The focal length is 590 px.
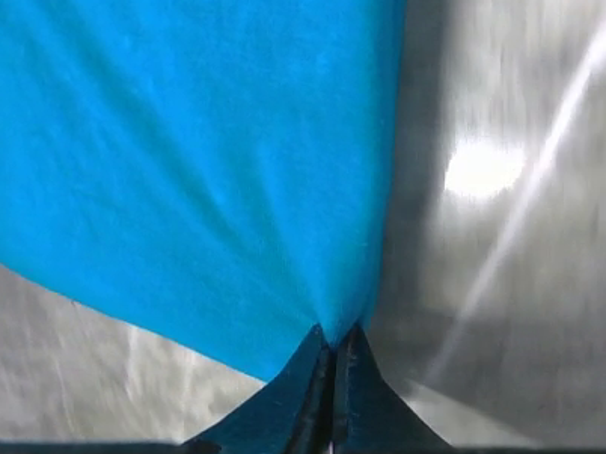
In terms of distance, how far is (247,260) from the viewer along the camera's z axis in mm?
151

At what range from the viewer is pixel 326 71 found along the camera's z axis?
4.60 inches

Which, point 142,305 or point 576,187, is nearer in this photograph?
point 576,187

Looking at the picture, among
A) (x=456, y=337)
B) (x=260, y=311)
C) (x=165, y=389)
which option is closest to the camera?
(x=456, y=337)

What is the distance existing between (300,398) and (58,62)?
126mm

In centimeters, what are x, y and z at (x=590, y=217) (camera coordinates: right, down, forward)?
(5.2, -0.2, 10.3)

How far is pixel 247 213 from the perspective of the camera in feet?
0.47

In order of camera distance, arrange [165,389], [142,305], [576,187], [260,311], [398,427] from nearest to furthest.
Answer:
[398,427], [576,187], [260,311], [142,305], [165,389]

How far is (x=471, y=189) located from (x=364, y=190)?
0.02m

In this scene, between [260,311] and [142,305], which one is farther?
[142,305]

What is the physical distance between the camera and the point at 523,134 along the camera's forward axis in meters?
0.11

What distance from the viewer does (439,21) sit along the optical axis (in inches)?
4.27

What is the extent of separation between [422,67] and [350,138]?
0.02m

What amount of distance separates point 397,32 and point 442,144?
2.3 cm

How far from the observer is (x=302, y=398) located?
3.68 inches

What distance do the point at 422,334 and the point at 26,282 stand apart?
195 mm

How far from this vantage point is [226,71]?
13.2cm

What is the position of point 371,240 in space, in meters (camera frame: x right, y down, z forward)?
(0.015, 0.003, 0.126)

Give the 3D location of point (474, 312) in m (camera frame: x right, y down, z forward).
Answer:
(0.037, 0.019, 0.126)

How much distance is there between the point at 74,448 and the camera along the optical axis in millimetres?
35

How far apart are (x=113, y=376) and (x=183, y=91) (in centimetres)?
14.8

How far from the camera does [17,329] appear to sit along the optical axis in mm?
293

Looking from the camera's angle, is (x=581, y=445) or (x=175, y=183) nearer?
(x=581, y=445)
